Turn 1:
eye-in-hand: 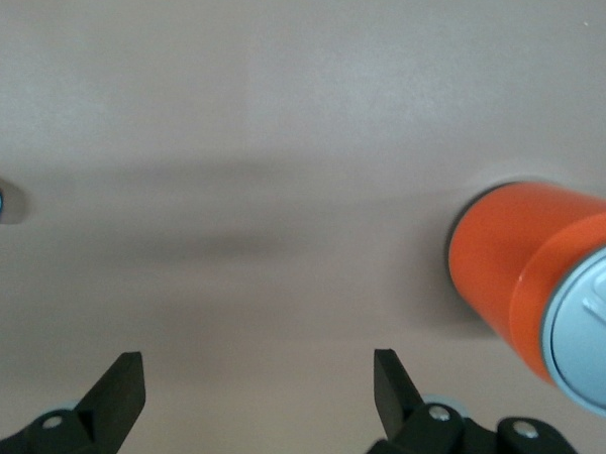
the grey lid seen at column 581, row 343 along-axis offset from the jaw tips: 14 cm
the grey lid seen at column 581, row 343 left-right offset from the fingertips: 25 cm right
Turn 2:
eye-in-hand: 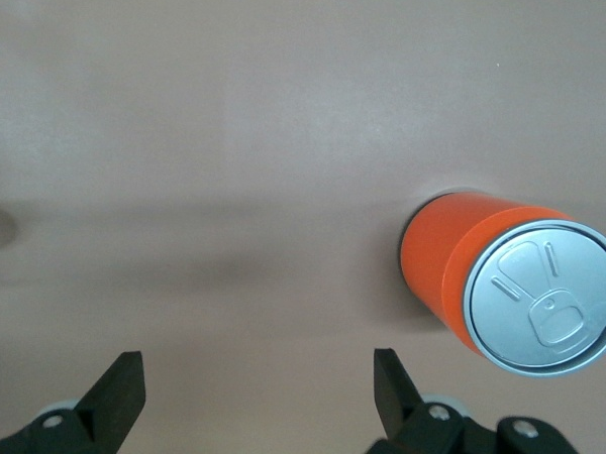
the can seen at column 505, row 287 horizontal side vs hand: Right
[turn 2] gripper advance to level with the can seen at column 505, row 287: 21 cm
